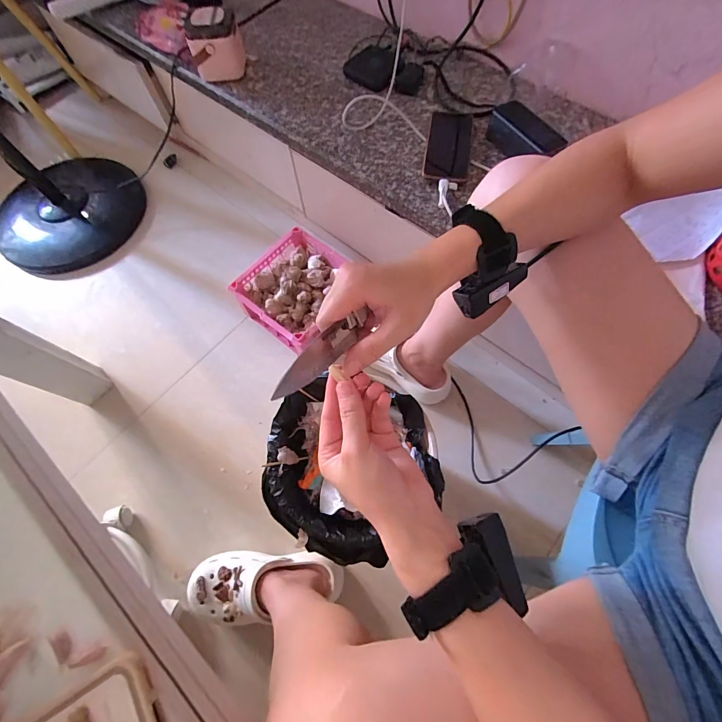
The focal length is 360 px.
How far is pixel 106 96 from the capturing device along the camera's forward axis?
1208mm

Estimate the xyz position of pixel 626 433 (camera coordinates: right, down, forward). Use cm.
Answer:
(27.8, 7.5, 37.6)

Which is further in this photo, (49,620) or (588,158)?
(588,158)

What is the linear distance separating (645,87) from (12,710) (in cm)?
106.5

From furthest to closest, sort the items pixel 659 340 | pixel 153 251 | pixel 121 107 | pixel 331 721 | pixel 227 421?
1. pixel 121 107
2. pixel 153 251
3. pixel 227 421
4. pixel 659 340
5. pixel 331 721

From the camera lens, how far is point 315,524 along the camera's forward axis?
18.57 inches

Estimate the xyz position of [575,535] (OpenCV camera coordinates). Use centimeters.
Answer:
(27.9, 22.7, 47.1)

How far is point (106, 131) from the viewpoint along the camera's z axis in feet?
4.08

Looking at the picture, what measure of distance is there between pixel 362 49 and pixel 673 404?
34.42 inches

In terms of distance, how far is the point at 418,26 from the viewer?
2.425 feet

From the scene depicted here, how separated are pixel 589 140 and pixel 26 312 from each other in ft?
4.17

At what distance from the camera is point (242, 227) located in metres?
1.01

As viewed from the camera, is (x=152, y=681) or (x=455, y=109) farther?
(x=455, y=109)

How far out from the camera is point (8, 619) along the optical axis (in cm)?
24.4

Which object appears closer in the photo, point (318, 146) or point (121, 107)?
point (318, 146)

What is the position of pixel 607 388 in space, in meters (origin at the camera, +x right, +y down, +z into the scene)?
(0.253, 0.028, 0.369)

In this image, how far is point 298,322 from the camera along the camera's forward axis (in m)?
0.78

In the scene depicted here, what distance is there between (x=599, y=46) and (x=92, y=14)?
113.5 cm

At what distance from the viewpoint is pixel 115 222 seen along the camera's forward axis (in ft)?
3.31

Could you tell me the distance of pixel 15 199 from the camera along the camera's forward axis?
101.4 centimetres

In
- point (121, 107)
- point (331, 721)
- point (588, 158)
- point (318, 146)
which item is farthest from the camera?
point (121, 107)

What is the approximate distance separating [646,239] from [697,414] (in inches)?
13.19

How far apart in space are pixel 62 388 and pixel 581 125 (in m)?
1.13
